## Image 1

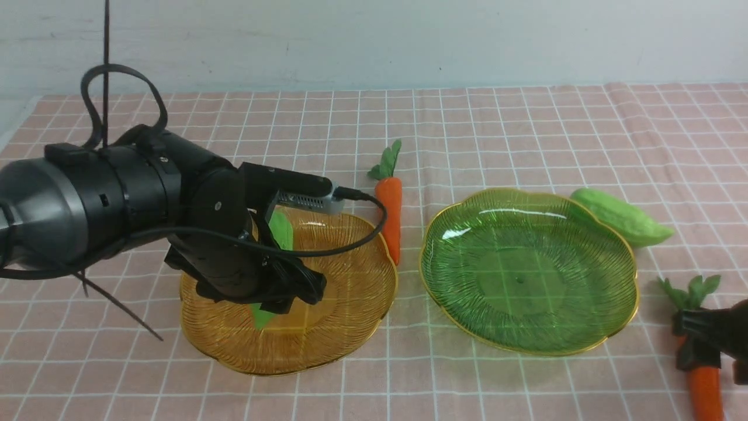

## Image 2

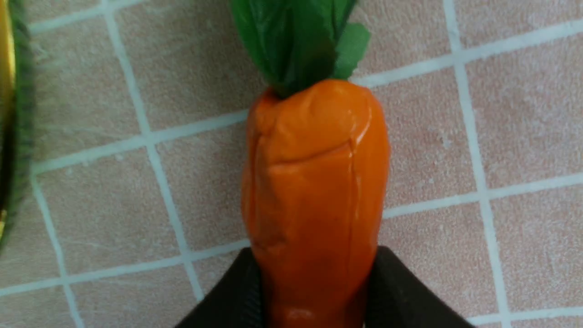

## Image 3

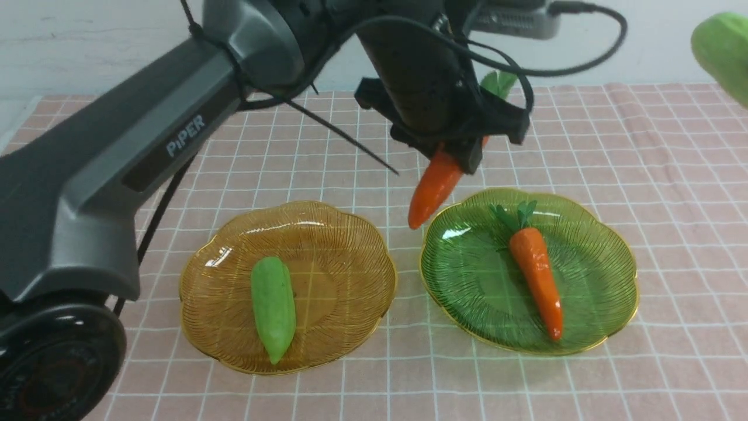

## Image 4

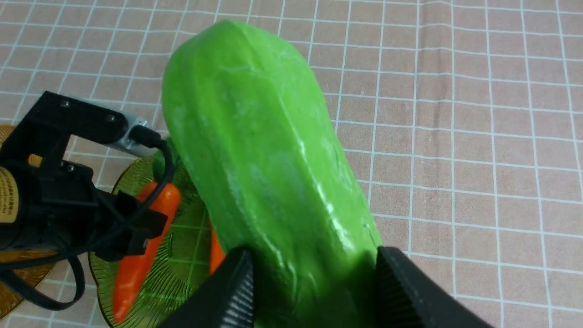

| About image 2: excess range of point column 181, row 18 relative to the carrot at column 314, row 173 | 3.7 centimetres |
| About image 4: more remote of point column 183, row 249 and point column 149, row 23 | Point column 149, row 23 |
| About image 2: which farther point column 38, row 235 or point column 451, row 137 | Point column 38, row 235 |
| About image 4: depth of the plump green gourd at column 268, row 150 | 10.5 centimetres |
